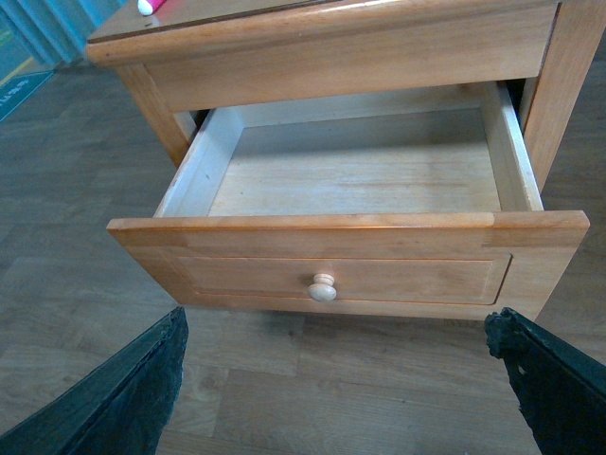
Looking at the round knob and the drawer located at (399, 196), the one closer to the robot's fingers is the round knob.
